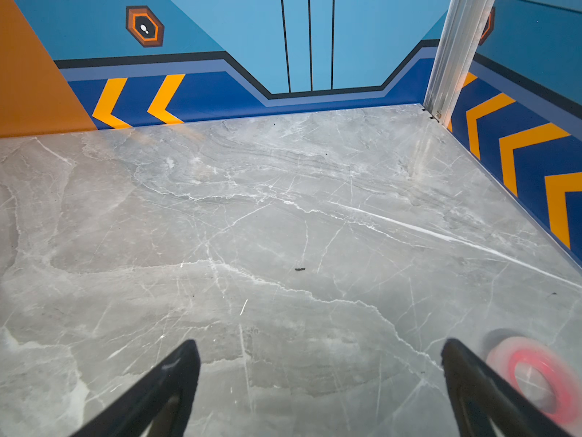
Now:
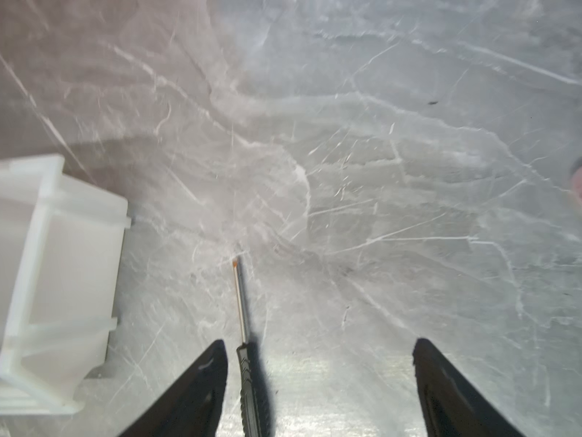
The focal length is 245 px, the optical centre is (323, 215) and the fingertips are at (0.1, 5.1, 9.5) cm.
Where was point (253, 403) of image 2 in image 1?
out of view
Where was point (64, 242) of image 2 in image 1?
out of view
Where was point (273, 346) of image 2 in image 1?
out of view
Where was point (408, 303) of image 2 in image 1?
out of view
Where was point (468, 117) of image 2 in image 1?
[342, 285]
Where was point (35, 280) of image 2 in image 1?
out of view
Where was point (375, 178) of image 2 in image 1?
[202, 397]
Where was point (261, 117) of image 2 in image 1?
[63, 299]
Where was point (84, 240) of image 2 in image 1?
out of view
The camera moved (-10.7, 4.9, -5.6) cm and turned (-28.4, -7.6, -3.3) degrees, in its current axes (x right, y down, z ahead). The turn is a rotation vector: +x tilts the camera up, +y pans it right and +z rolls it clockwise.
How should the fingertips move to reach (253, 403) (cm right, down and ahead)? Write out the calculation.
Match in image 1: out of view, so can't triangulate
Depth ≈ 19.5 cm
Right of the camera ≈ -5.6 cm
Down from the camera ≈ 14.0 cm
Offset = (right, down, depth) - fingertips = (-5.6, 14.0, 19.5) - (0.1, 5.1, 9.5) = (-5.7, 8.9, 10.0) cm
Is that point where the fingertips would close? no
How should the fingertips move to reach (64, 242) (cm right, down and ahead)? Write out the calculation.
Match in image 1: out of view, so can't triangulate
Depth ≈ 19.0 cm
Right of the camera ≈ -20.1 cm
Down from the camera ≈ 1.9 cm
Offset = (right, down, depth) - fingertips = (-20.1, 1.9, 19.0) - (0.1, 5.1, 9.5) = (-20.2, -3.2, 9.5) cm
Is that point where the fingertips would close? no
